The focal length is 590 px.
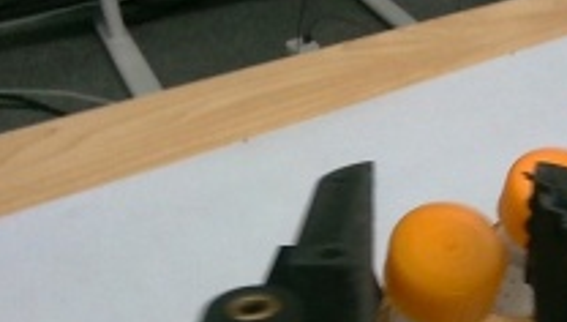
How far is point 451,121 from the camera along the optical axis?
335 mm

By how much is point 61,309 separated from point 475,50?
33.0 cm

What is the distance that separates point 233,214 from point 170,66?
132.8 cm

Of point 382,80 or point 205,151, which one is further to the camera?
point 382,80

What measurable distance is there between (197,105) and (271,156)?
0.092 meters

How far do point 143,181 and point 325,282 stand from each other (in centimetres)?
24.3

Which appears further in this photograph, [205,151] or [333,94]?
[333,94]

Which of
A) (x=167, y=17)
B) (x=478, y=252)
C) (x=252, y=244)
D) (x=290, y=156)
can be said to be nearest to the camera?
(x=478, y=252)

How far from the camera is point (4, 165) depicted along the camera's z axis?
13.71 inches

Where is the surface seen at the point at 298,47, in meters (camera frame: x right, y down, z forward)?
(0.046, -0.298, 1.603)

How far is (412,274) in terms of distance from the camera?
87 mm

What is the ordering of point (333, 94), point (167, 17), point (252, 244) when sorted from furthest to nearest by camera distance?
point (167, 17)
point (333, 94)
point (252, 244)

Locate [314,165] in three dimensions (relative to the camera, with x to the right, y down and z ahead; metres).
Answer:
(0.017, 0.002, 0.310)

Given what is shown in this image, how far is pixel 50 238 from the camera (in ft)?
0.913

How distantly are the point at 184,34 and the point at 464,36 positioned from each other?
132.8cm

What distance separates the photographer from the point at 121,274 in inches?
10.22

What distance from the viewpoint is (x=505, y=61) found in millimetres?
386

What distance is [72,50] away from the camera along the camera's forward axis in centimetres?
166.6

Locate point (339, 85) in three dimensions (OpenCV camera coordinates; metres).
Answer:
(0.039, -0.050, 0.401)

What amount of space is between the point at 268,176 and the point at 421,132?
0.091 m

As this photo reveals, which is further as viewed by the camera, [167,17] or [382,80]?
[167,17]

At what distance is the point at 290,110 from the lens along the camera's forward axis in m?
0.380

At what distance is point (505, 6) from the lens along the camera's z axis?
49.1 centimetres
